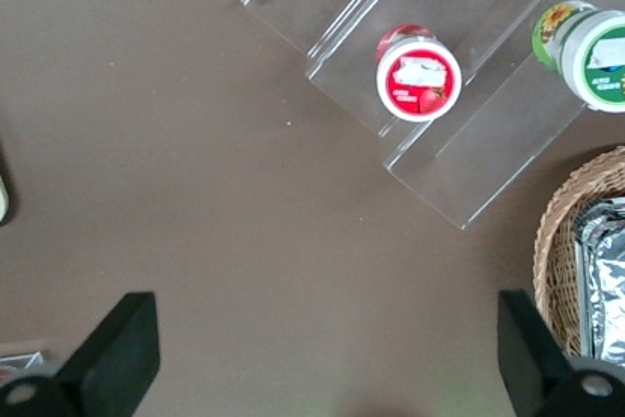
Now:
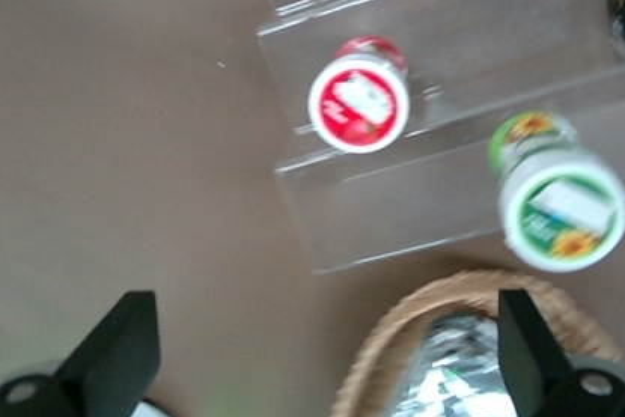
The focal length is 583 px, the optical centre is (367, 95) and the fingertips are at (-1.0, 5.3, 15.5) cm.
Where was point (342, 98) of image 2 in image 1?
[404, 83]
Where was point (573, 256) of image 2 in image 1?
out of view
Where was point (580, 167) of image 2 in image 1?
[609, 23]
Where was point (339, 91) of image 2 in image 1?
[399, 78]
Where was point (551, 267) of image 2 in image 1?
out of view
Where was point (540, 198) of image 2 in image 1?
[593, 63]
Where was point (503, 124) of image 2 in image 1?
[534, 30]
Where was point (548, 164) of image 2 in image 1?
[584, 34]
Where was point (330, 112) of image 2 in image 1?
[402, 98]
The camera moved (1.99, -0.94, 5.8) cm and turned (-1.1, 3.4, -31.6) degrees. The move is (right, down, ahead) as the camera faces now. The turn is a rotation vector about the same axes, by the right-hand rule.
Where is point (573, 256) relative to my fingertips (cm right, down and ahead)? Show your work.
In image 1: out of view, so can't triangulate
Depth ≈ 27.2 cm
Right of the camera = (x - centre x) * depth / focal length = (573 - 367) * 27.2 / 583 = 9.6 cm
Down from the camera = (y - centre y) * depth / focal length = (256 - 95) * 27.2 / 583 = 7.5 cm
From the fingertips = (right, down, depth) - fingertips = (9.6, 7.5, 27.2) - (-1.0, 5.3, 15.5) = (10.6, 2.2, 11.7) cm
Would closing now pinch that exact spot? no
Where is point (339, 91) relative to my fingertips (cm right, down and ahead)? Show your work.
In image 1: (399, 78)
Lens distortion: small
Corrected for the turn = (399, 78) rotated by (1.1, -3.4, 31.6) degrees = (373, 77)
Disparity in x = 373 - 339 = 34 px
Pixels from centre = 373 - 367 = 6 px
Depth = (focal length * move right - pixels from centre * move ahead) / disparity = (583 * 1.99 - 6 * 5.8) / 34 = (1160.17 - 34.8) / 34 = 1125.37 / 34 = 33.1 cm
Right of the camera = (x - centre x) * depth / focal length = (339 - 367) * 33.1 / 583 = -1.6 cm
Down from the camera = (y - centre y) * depth / focal length = (91 - 95) * 33.1 / 583 = -0.2 cm
From the fingertips = (right, down, depth) - fingertips = (-1.6, -0.2, 33.1) - (-1.0, 5.3, 15.5) = (-0.6, -5.5, 17.6) cm
Would closing now pinch that exact spot? no
